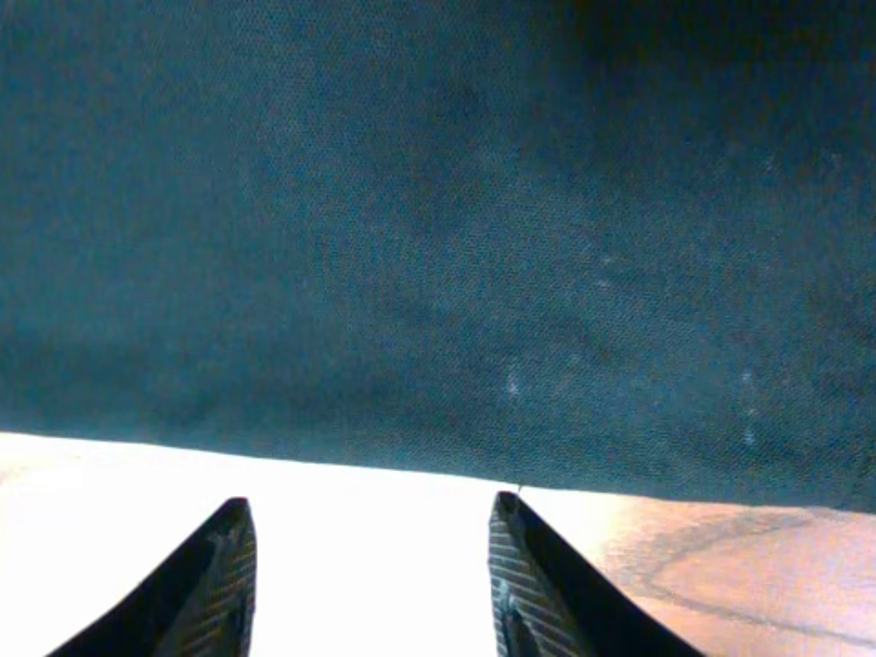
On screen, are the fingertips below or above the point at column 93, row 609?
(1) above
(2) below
1
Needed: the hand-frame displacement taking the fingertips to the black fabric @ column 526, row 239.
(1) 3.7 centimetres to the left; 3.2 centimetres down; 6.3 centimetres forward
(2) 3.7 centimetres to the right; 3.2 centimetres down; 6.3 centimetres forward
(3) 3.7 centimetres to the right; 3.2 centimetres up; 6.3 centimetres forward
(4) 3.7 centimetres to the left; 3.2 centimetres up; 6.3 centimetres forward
3
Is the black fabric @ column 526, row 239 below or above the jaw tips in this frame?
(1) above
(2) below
1
